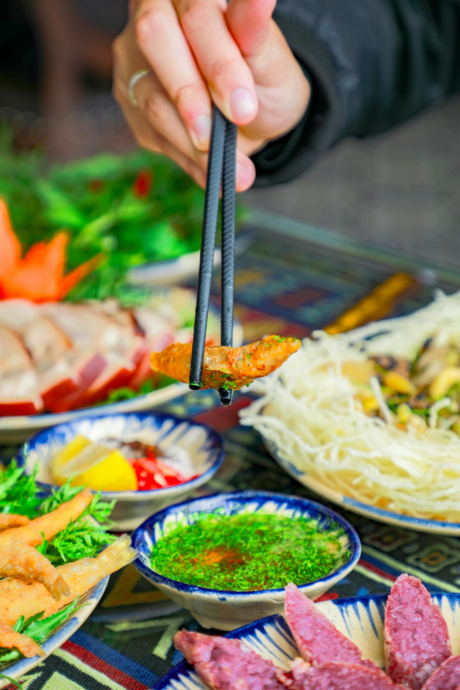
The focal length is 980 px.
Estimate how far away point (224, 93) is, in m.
0.556
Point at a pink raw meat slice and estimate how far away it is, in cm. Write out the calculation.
Pixel: (318, 633)
Endpoints: (284, 600), (379, 670)
Size in pixels = √((379 - 284)² + (670 - 600)²) = 118 px
Actual size ≈ 5.1 cm
Depth = focal length × actual size / size in pixels = 980 × 5.1 / 118 = 42.4 cm
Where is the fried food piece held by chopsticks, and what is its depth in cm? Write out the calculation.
Pixel: (226, 361)
Endpoints: (152, 367), (299, 346)
Size in pixels = √((299 - 152)² + (367 - 346)²) = 148 px
Actual size ≈ 7.1 cm
Depth = focal length × actual size / size in pixels = 980 × 7.1 / 148 = 47.0 cm
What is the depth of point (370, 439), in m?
0.589
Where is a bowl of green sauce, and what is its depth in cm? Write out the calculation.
Pixel: (244, 553)
Endpoints: (134, 561), (360, 544)
Size in pixels = √((360 - 134)² + (561 - 544)²) = 227 px
Actual size ≈ 11.3 cm
Depth = focal length × actual size / size in pixels = 980 × 11.3 / 227 = 48.8 cm
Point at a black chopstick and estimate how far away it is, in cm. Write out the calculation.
Pixel: (207, 245)
Endpoints: (218, 109), (222, 403)
Size in pixels = √((222 - 218)² + (403 - 109)²) = 294 px
Actual size ≈ 14.9 cm
Depth = focal length × actual size / size in pixels = 980 × 14.9 / 294 = 49.7 cm
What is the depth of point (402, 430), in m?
0.605
